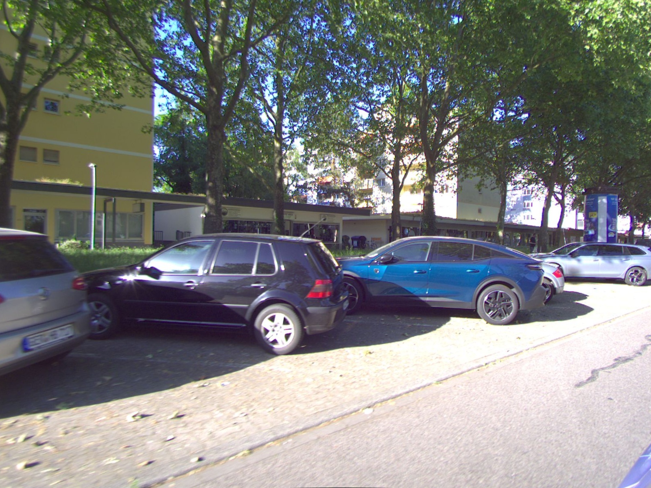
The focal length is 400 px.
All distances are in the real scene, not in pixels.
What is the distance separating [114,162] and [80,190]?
5.04 m

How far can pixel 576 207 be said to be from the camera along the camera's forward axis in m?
66.9

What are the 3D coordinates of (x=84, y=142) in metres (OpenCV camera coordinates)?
(-14.32, -5.83, 24.63)

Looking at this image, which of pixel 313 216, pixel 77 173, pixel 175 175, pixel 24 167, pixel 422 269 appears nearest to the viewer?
pixel 422 269

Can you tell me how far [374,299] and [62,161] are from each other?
23723 mm

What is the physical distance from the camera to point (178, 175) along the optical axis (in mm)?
47568

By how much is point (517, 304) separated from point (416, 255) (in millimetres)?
2389

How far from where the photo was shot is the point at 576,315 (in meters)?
7.87

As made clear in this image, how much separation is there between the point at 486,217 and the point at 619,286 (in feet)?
149

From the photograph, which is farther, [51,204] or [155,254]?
[51,204]

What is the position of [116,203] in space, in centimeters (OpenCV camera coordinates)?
(-1300, -243, 2585)

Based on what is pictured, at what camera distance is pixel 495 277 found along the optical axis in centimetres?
703

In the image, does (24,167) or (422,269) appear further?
(24,167)

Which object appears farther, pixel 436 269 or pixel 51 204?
pixel 51 204

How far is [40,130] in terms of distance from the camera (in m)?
23.3

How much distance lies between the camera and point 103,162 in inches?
998

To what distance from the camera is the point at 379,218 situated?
40392 millimetres

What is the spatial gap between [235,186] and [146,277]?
122 ft

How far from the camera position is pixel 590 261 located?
13960mm

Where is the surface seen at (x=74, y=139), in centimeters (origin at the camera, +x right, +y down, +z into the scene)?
(-1470, -589, 2430)

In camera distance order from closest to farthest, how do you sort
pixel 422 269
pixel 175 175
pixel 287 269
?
pixel 287 269 < pixel 422 269 < pixel 175 175

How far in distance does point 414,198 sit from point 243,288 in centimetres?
5162

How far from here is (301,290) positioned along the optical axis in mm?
4954
